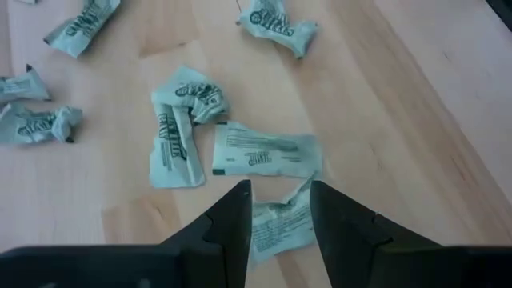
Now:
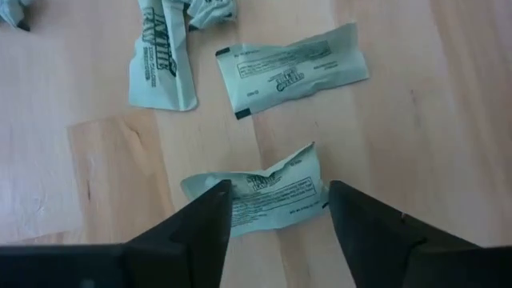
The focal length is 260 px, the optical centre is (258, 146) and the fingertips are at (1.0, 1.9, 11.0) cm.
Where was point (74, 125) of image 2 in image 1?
[107, 208]
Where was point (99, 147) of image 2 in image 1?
[128, 225]
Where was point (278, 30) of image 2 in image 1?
[260, 121]
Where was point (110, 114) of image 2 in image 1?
[136, 197]
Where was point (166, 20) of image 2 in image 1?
[176, 120]
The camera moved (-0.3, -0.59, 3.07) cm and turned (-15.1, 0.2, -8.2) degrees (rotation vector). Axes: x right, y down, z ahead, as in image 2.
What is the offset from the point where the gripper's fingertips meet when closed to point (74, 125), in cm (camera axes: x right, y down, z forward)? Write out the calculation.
Match in image 1: (107, 208)
Lens distortion: small
Without the rotation = (107, 208) rotated by (15.1, -0.2, 8.2) degrees = (106, 117)
Parallax in x = 106 - 74 = 32 px
Pixels from centre = 106 - 258 = -152 px
Depth = (focal length · move right - pixels from centre · move ahead) / parallax = (260 · (-0.3) - (-152) · 3.07) / 32 = (-78 - (-466.64)) / 32 = 388.64 / 32 = 12.1 cm
Right of the camera = (x - centre x) · depth / focal length = (74 - 258) · 12.1 / 260 = -8.6 cm
Down from the camera = (y - centre y) · depth / focal length = (125 - 146) · 12.1 / 260 = -1.0 cm
Offset = (right, down, depth) - fingertips = (-8.6, -1.0, 12.1) - (1.0, 1.9, 11.0) = (-9.6, -2.9, 1.1) cm
Between the fingers? no
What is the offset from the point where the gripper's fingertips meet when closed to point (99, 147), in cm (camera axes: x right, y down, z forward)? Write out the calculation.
Match in image 1: (128, 225)
Lens distortion: small
Without the rotation = (128, 225) rotated by (15.1, -0.2, 8.2) degrees = (126, 136)
Parallax in x = 126 - 99 = 27 px
Pixels from centre = 126 - 258 = -132 px
Depth = (focal length · move right - pixels from centre · move ahead) / parallax = (260 · (-0.3) - (-132) · 3.07) / 27 = (-78 - (-405.24)) / 27 = 327.24 / 27 = 12.1 cm
Right of the camera = (x - centre x) · depth / focal length = (99 - 258) · 12.1 / 260 = -7.4 cm
Down from the camera = (y - centre y) · depth / focal length = (147 - 146) · 12.1 / 260 = 0.0 cm
Offset = (right, down, depth) - fingertips = (-7.4, 0.0, 12.1) - (1.0, 1.9, 11.0) = (-8.4, -1.9, 1.1) cm
Between the fingers? no
